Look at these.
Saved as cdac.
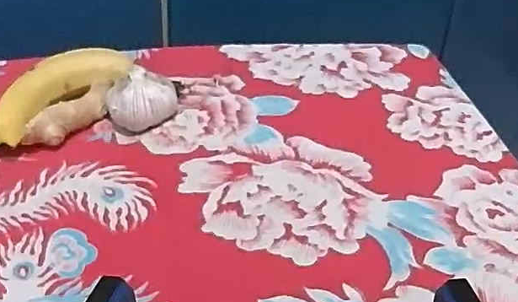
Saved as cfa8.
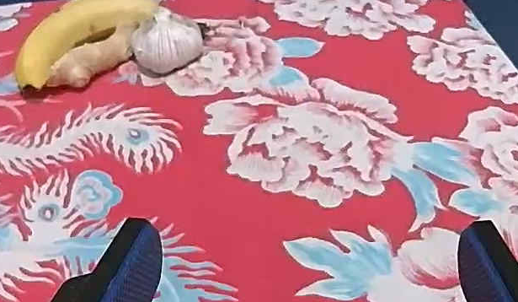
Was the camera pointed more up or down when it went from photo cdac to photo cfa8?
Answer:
down
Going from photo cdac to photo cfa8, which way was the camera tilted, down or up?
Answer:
down
